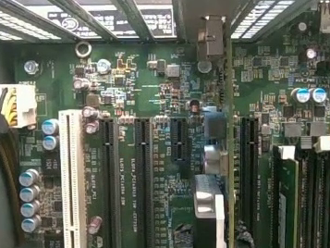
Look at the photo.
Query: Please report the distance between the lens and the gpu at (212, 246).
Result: Around 13 cm
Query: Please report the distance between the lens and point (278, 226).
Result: Around 21 cm
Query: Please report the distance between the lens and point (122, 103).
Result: Around 21 cm
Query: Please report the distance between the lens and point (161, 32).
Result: Around 20 cm
